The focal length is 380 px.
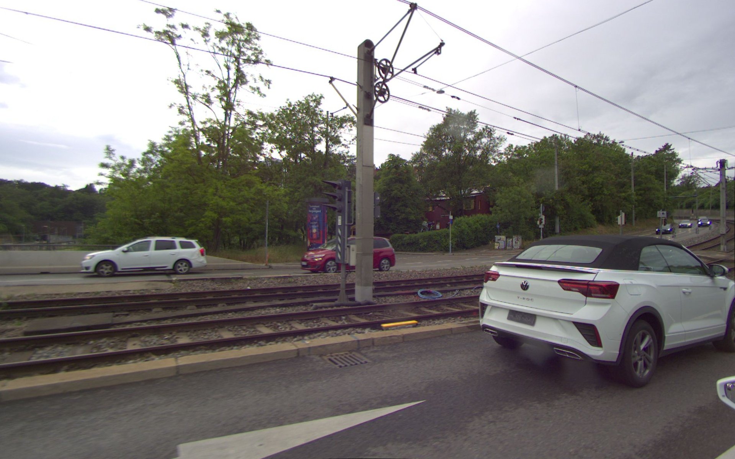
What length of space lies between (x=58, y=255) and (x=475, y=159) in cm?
4273

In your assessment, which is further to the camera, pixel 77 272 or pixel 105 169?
pixel 105 169

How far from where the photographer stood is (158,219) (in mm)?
20214

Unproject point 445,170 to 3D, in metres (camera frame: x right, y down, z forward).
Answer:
(9.54, -7.47, 47.54)

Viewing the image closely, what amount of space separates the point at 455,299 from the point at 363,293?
5.92 m

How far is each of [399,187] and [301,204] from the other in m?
19.3

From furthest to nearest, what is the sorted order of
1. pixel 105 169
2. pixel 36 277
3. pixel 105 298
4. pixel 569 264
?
pixel 105 169 > pixel 36 277 > pixel 105 298 > pixel 569 264

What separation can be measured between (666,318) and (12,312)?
11.6 m

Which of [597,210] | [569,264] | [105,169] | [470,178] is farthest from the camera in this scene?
[597,210]

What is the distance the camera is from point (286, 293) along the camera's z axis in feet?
37.1

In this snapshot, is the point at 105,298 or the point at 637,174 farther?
the point at 637,174

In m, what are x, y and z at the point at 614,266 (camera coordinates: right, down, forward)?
(2.28, 0.31, 3.52)

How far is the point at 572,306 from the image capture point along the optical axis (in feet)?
10.8

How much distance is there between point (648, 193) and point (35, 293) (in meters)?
80.5

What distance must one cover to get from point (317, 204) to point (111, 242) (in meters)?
11.8

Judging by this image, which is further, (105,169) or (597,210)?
(597,210)

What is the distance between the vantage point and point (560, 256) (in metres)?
3.67

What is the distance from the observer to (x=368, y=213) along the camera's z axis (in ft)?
31.9

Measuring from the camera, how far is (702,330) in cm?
472

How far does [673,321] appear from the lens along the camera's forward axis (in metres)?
4.26

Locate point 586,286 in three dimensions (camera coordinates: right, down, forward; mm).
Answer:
(1979, 478, 3446)

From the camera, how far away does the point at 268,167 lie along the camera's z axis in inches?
1466

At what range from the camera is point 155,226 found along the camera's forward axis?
19.6 m
